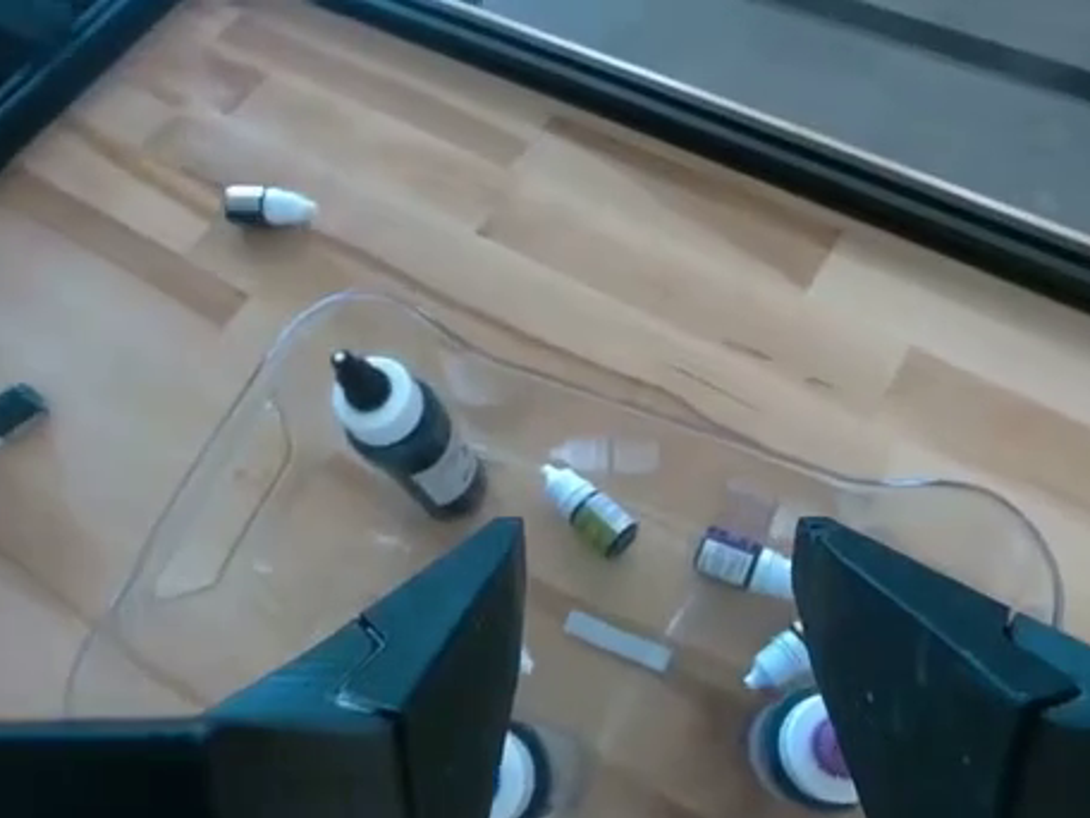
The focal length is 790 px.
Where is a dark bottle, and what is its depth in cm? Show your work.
Position in the image: (397, 426)
Edge pixels: (373, 463), (435, 400)
Apparent size = sqrt((435 - 373)^2 + (463 - 400)^2) = 88 px
True size ≈ 3.1 cm
Distance = focal length * true size / apparent size = 790 * 3.1 / 88 = 27.8 cm
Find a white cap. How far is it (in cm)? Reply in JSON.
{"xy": [780, 666], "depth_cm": 29.4}
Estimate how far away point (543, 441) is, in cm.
35.9
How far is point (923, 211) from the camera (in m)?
0.376
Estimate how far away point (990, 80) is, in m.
1.473
